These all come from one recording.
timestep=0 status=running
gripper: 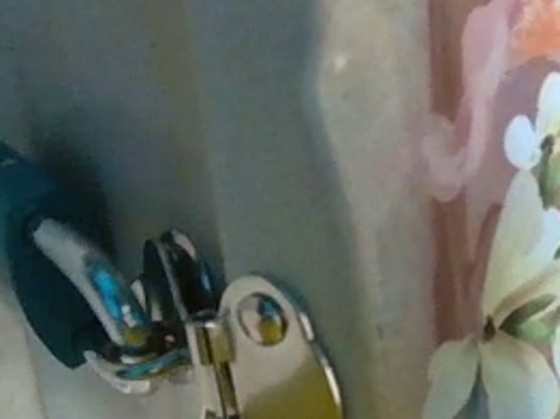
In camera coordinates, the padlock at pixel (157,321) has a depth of 0.089 meters.
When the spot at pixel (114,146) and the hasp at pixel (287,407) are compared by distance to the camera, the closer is the hasp at pixel (287,407).
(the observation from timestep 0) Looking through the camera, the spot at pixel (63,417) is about 0.132 meters away.
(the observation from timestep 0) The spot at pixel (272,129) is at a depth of 0.066 meters.
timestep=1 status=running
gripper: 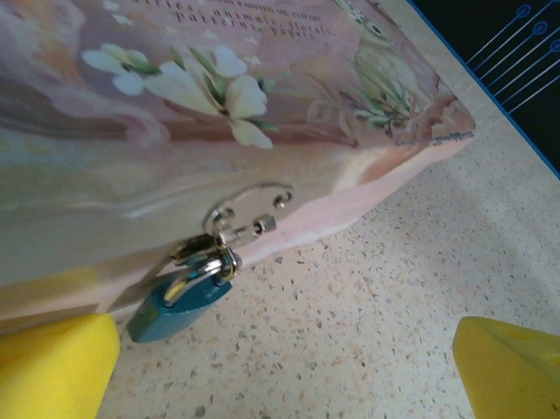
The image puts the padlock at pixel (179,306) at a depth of 0.093 meters.
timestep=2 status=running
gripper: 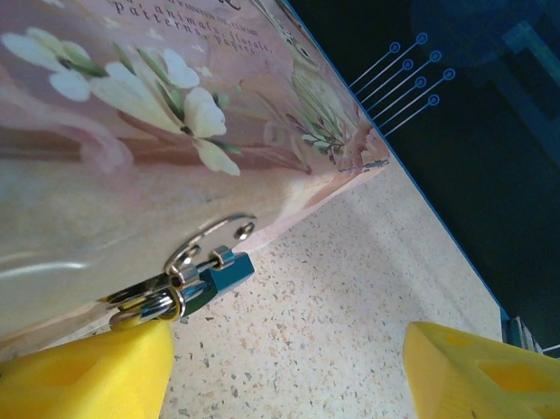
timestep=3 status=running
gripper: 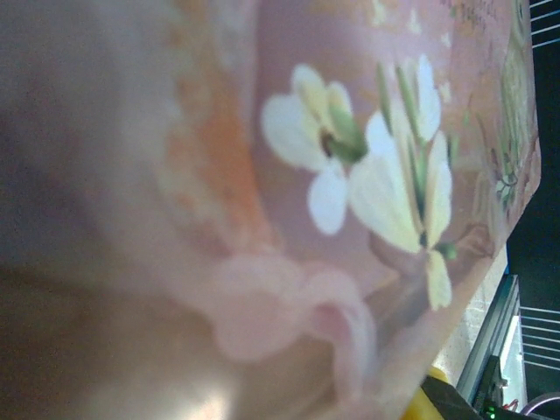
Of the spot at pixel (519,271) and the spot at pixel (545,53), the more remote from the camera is the spot at pixel (519,271).
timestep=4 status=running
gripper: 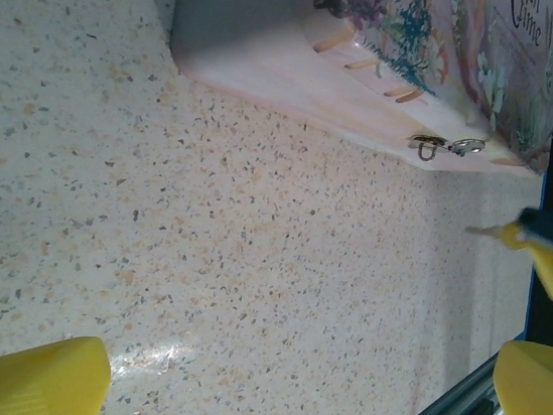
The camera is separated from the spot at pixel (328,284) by 0.243 meters.
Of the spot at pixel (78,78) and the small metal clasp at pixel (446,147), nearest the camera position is the spot at pixel (78,78).
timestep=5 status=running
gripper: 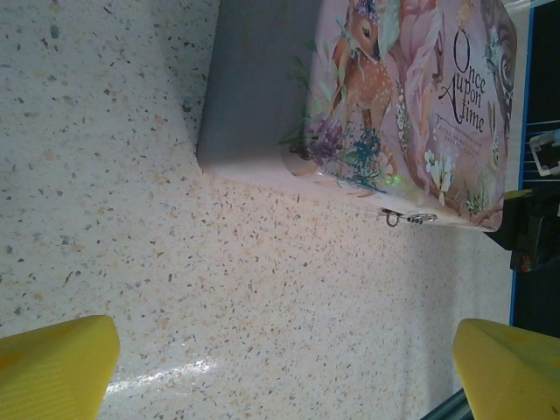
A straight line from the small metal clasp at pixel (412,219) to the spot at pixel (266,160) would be 0.112 meters long.
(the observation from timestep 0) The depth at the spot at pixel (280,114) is 0.065 meters.
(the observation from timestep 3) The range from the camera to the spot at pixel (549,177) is 0.524 meters.
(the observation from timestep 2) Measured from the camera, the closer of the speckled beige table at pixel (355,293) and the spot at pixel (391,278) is the speckled beige table at pixel (355,293).
